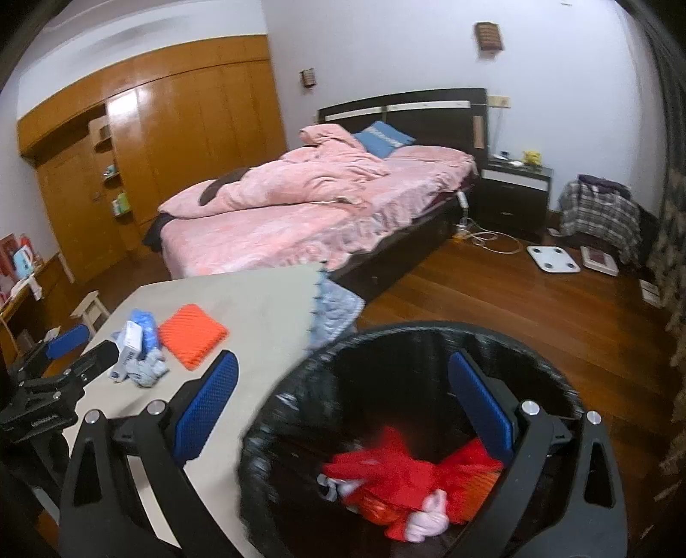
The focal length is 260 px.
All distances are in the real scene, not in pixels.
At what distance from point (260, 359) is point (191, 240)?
0.888 meters

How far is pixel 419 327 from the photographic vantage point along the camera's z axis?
315 mm

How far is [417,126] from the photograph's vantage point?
1.887 m

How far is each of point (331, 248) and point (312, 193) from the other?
0.949 ft

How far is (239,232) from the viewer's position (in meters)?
0.937

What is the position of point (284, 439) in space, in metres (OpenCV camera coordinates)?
(-0.059, 0.155, 0.220)

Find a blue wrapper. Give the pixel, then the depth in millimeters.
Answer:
(143, 324), 348 millimeters

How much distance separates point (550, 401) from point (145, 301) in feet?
2.636

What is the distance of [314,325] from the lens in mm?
417

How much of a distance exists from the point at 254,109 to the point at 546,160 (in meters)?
3.368

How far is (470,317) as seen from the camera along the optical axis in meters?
1.005

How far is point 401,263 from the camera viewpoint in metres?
1.258

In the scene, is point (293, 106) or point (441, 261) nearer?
point (441, 261)

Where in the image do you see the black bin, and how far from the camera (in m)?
(300, 386), 0.265 m

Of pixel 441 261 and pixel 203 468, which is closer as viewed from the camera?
pixel 203 468

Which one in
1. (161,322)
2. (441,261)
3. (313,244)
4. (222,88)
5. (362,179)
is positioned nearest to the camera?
(161,322)

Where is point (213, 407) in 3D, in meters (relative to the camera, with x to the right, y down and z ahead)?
(-0.049, 0.047, 0.081)

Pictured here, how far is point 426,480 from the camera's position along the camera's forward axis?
0.247 meters

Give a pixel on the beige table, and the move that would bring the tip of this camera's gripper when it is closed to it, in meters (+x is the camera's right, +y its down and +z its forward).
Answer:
(240,309), offset (-0.185, 0.013, 0.310)

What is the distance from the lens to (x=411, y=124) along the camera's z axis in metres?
1.922

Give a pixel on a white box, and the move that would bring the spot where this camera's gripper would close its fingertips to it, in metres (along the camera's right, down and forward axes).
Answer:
(130, 344), offset (-0.328, 0.059, 0.166)
